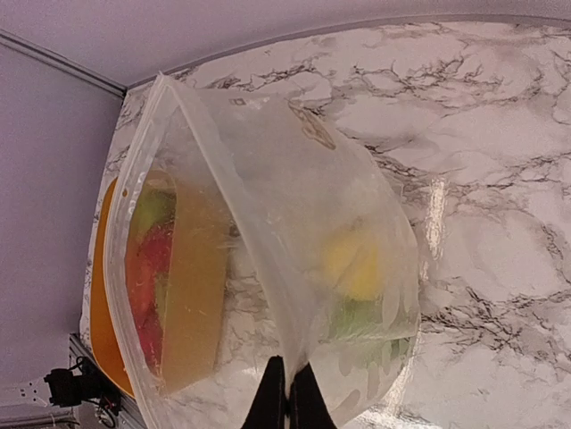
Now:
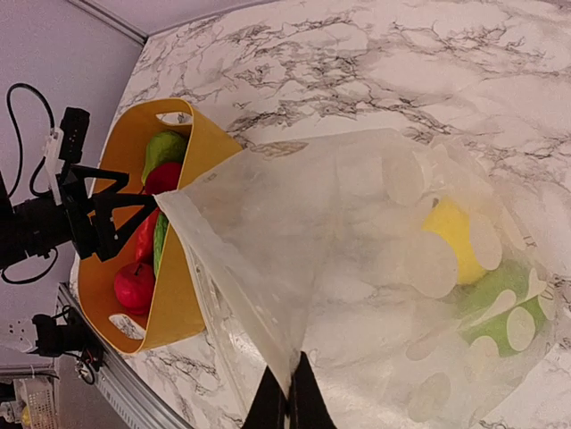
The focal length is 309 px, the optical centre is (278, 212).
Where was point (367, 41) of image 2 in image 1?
[330, 89]
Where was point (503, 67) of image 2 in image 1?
[462, 101]
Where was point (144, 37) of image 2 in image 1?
[123, 90]
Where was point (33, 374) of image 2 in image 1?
[54, 422]
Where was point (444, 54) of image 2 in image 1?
[404, 95]
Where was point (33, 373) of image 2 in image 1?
[54, 421]
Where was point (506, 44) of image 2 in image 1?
[464, 75]
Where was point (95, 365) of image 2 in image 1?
[114, 411]
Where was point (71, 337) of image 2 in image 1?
[88, 386]
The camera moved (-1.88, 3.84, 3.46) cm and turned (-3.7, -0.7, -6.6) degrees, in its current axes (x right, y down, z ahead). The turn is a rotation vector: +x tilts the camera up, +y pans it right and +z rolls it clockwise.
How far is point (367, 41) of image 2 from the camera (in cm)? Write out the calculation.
Same point in image 1: (330, 89)
Lens distortion: too large to triangulate
Depth ≈ 34.6 cm
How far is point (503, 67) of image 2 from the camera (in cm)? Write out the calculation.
Same point in image 1: (462, 101)
Lens distortion: too large to triangulate
Depth ≈ 25.1 cm
